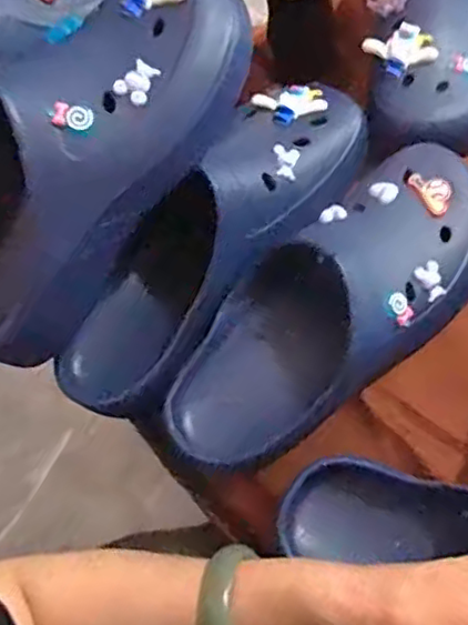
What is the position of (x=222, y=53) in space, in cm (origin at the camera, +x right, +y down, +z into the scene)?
(-0.5, -15.8, 42.7)

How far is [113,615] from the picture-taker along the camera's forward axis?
0.389 m

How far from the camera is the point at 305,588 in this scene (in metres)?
0.358

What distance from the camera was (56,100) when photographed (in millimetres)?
418

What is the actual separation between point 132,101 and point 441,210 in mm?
219

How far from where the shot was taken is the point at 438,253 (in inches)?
18.34

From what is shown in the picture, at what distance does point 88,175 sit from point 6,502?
0.840m

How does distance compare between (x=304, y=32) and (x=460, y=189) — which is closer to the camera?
(x=460, y=189)

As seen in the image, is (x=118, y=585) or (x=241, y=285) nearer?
(x=118, y=585)

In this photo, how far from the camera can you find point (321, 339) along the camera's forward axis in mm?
476

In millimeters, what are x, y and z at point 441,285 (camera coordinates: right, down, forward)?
(143, -18, 459)

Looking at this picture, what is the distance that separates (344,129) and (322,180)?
4.8 centimetres

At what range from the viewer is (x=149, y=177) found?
1.409ft

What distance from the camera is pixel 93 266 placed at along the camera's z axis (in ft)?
1.449

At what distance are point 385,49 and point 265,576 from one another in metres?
0.400

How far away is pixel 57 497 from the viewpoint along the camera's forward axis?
3.714ft

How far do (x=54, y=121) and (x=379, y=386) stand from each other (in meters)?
0.268

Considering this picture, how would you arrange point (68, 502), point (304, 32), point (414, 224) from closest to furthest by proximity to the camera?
1. point (414, 224)
2. point (304, 32)
3. point (68, 502)

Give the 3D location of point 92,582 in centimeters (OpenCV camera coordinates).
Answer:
(-7.6, 15.0, 40.0)

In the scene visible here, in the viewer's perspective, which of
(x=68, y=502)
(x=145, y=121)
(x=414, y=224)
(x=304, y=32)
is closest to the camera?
(x=145, y=121)

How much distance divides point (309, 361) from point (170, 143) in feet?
0.560

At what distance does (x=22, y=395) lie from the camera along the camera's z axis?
1185 millimetres

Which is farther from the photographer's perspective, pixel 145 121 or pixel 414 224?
pixel 414 224
